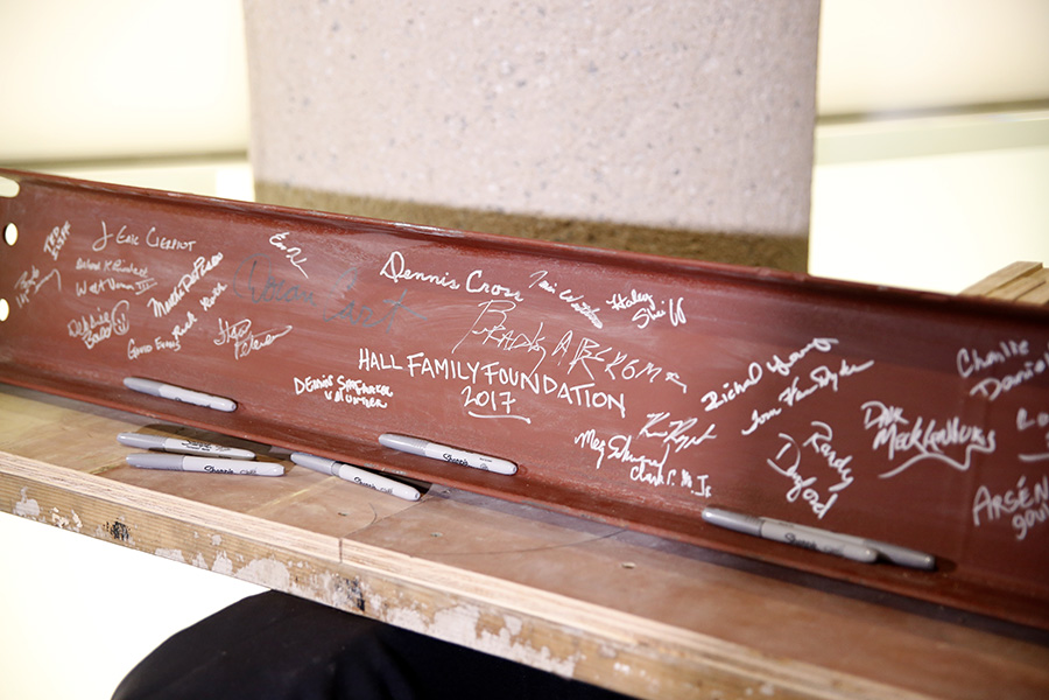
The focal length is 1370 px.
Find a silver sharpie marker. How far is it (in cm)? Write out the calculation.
Location: (789, 533)
Endpoints: (703, 512), (875, 554)
Size in the image = √((875 - 703)² + (554 - 512)²) = 177 px
Physical size ≈ 13.4 cm
Distance = focal length · physical size / size in the image = 1370 · 13.4 / 177 = 103.7 cm
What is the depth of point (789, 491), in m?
1.048
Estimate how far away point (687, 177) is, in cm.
122.4
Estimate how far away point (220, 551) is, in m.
1.131
